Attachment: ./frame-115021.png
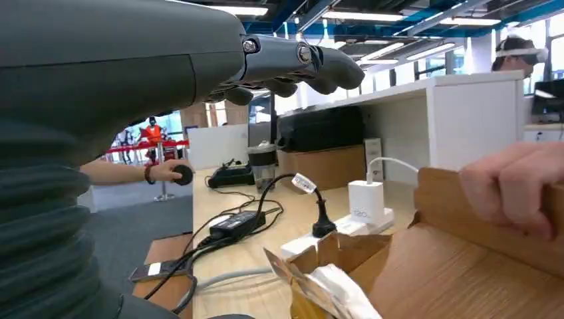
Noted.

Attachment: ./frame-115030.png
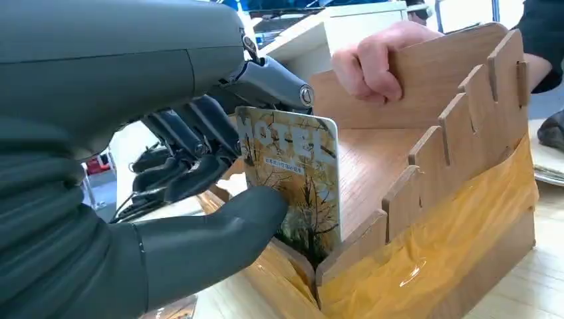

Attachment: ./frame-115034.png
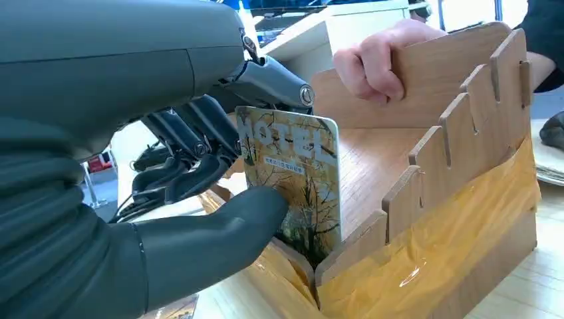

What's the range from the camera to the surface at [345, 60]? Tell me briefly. Along the camera's viewing axis, the surface at [345, 60] is 15.4 cm out.
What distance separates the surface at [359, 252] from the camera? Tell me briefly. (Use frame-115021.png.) The surface at [359, 252] is at a depth of 26.8 cm.
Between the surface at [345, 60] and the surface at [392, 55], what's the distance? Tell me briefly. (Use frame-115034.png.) The Euclidean distance from the surface at [345, 60] to the surface at [392, 55] measures 2.6 cm.
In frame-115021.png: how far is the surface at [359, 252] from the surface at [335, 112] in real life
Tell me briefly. The surface at [359, 252] lies at a distance from the surface at [335, 112] of about 54.2 cm.
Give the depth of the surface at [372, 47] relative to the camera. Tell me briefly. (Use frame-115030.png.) Relative to the camera, the surface at [372, 47] sits at a depth of 13.7 cm.
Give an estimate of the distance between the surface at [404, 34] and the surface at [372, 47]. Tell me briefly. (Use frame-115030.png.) Between the surface at [404, 34] and the surface at [372, 47], the distance is 1.6 cm.
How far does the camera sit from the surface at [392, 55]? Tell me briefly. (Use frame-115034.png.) Seen from the camera, the surface at [392, 55] lies at a depth of 13.7 cm.
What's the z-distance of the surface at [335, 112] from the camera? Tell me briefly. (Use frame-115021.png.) From the lens, the surface at [335, 112] is about 76.0 cm away.
